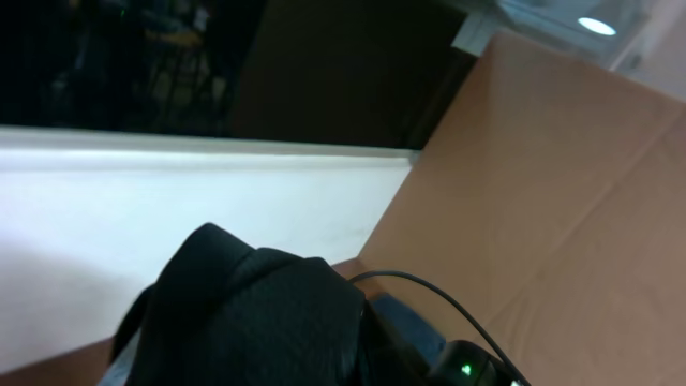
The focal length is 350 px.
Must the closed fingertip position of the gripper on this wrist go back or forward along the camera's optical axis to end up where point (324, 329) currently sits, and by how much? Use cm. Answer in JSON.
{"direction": "back", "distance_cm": 2.2}

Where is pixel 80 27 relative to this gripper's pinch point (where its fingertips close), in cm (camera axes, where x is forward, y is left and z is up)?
(27.9, 28.7, 21.5)

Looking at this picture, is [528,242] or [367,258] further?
[367,258]

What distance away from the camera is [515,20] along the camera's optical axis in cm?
85.1

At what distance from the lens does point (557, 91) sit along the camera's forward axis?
0.75 m

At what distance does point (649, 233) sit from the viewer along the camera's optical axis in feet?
2.20

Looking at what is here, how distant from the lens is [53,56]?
373mm

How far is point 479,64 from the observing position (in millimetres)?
858

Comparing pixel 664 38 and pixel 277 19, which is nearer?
pixel 277 19

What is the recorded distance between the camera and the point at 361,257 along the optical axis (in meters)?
1.12

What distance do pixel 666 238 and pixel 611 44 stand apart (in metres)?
0.43

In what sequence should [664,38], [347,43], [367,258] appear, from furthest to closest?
[367,258]
[664,38]
[347,43]

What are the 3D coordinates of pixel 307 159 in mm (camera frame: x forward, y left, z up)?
(685, 76, 68)

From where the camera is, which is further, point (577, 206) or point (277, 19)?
point (577, 206)

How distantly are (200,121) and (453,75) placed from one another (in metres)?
0.67

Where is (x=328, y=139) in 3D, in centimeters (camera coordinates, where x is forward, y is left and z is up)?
(76.4, 3.8, 11.8)

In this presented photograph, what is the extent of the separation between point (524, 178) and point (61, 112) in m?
0.85

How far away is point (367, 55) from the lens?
687 millimetres

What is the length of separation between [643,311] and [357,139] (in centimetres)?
68.3

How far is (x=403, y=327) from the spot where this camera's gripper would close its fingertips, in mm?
887

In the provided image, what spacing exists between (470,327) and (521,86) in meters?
0.61

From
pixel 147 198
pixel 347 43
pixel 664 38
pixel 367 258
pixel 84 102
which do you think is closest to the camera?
pixel 84 102

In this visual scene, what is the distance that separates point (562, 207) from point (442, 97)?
408 millimetres

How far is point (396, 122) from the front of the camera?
89.4 cm

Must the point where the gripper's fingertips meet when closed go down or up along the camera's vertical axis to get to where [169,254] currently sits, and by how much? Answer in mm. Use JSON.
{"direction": "down", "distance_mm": 69}

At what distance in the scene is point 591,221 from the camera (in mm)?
728

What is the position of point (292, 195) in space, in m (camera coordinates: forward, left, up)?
(0.716, 0.110, -0.004)
